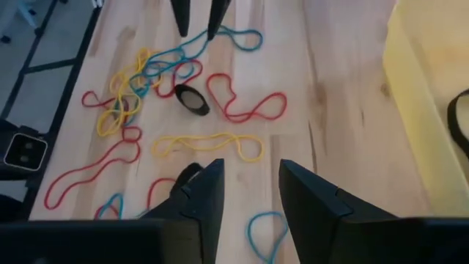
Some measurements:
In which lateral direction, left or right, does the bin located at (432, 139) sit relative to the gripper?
right
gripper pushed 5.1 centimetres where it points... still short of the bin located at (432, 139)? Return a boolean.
True
